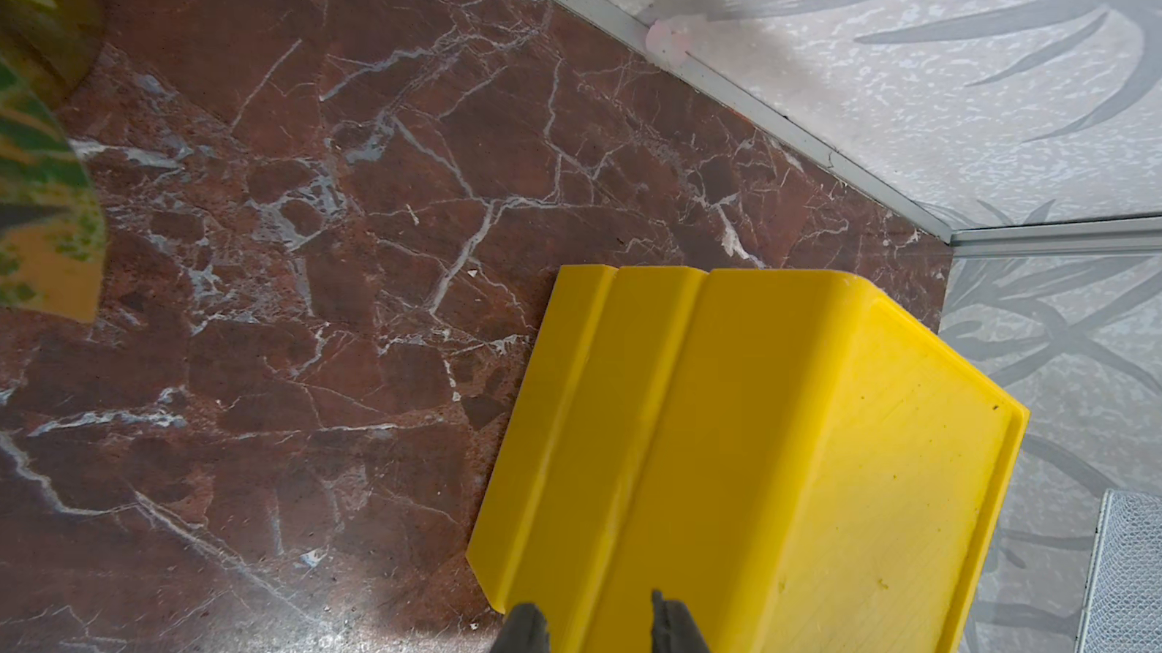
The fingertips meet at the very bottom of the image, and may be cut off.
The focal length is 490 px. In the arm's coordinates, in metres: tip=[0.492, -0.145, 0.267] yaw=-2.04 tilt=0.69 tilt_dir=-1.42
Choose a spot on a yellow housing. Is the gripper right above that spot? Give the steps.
Yellow housing: at (810, 445)
Spot straight below the gripper: (372, 403)
Gap right in the image ≈ 0.102 m
Gap up in the image ≈ 0.013 m, after correcting for the viewing angle (in raw pixels, the point is below the landing spot)
Image right, in the arm's axes = (cos(yaw), sin(yaw)) = (cos(-2.04), sin(-2.04)) = (-0.452, -0.892)
Image up, in the arm's axes = (-sin(yaw), cos(yaw)) = (0.892, -0.452)
Move = gap right × image right + gap up × image up = 0.102 × (-0.452, -0.892) + 0.013 × (0.892, -0.452) = (-0.035, -0.097) m
Goal = tip + move = (0.492, -0.145) + (-0.035, -0.097) = (0.457, -0.242) m
Distance to move = √((-0.035)² + (-0.097)²) = 0.103 m
Lined up (within 0.02 m)? 0.103 ≥ 0.02, so no
